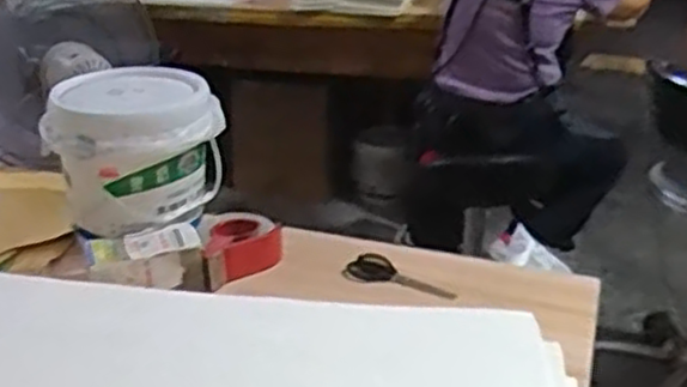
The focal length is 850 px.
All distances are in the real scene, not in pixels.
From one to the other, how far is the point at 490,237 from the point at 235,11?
1.148 m

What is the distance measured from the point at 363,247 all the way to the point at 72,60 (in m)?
0.668

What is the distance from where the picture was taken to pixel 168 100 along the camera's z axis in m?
1.308

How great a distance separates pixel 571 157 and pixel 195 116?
1.356 m

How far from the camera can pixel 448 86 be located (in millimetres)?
2394

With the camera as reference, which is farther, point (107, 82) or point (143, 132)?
point (107, 82)

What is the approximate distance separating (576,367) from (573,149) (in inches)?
51.44

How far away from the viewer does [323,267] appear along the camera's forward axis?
1.314 m

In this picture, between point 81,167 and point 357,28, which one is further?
point 357,28

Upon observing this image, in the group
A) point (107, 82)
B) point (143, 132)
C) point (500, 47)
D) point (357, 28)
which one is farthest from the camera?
point (357, 28)

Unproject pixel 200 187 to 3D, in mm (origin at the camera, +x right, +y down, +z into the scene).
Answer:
(-226, -10, 1320)

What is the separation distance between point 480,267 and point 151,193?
1.664 feet

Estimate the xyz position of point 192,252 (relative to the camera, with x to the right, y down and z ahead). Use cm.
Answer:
(-22.9, 8.8, 126.3)

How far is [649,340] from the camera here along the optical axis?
2578 mm

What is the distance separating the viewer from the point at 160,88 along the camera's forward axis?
4.456ft

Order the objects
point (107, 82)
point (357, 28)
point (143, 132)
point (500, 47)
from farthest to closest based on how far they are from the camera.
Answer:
1. point (357, 28)
2. point (500, 47)
3. point (107, 82)
4. point (143, 132)

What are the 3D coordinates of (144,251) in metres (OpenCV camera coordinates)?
(-0.297, 0.085, 1.234)

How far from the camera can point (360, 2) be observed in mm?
2774

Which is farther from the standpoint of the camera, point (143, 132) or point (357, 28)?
point (357, 28)

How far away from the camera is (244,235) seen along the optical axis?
1328mm

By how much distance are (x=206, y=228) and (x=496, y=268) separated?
17.59 inches

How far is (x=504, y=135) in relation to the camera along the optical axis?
2.382 metres

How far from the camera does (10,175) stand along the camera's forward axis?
63.06 inches
